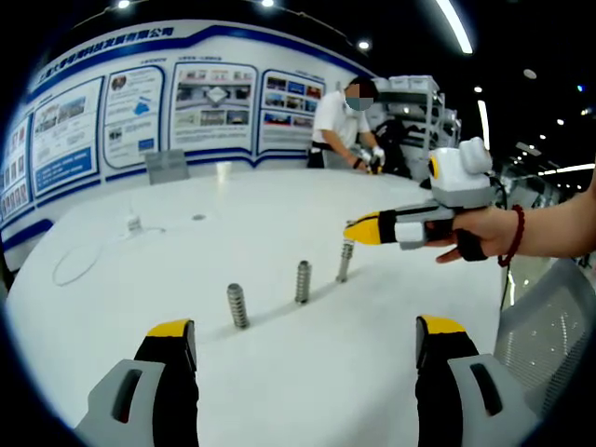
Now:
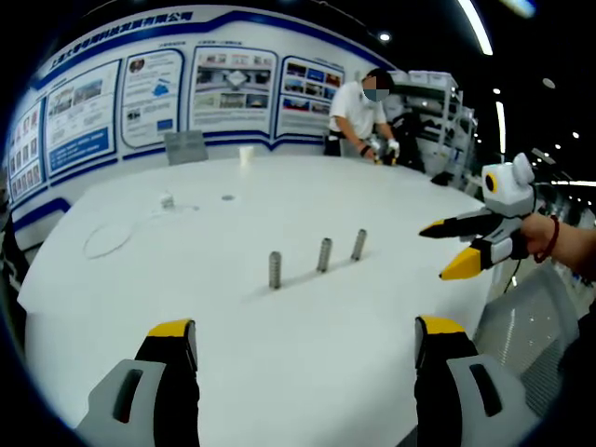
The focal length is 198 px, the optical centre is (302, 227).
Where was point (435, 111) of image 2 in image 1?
[417, 116]
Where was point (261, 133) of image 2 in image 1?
[242, 150]
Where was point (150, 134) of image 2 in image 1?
[132, 154]
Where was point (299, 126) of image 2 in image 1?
[281, 141]
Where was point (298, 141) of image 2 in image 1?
[281, 156]
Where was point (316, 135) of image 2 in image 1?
[299, 149]
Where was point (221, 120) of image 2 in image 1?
[202, 138]
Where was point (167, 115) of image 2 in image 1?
[148, 134]
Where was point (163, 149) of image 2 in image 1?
[144, 170]
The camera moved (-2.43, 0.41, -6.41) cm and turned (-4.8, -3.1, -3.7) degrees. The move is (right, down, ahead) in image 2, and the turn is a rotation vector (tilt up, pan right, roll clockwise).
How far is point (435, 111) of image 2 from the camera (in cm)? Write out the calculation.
Match in image 1: (417, 116)
Lens distortion: too large to triangulate
Depth ≈ 255.0 cm
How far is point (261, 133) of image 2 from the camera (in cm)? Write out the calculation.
Match in image 1: (242, 150)
Lens distortion: too large to triangulate
Depth ≈ 210.8 cm
